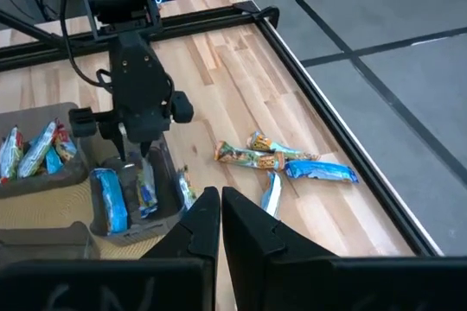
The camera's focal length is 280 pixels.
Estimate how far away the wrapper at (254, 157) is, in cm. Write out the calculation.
True size ≈ 12.7 cm
Opposite edges: (215, 150), (284, 163)
Size in the image = √((284 - 215)² + (163 - 150)²) = 70 px
Distance = focal length · true size / size in the image = 280 · 12.7 / 70 = 50.8 cm
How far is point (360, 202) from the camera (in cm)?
48.4
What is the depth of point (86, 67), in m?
0.70
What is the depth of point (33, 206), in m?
0.49
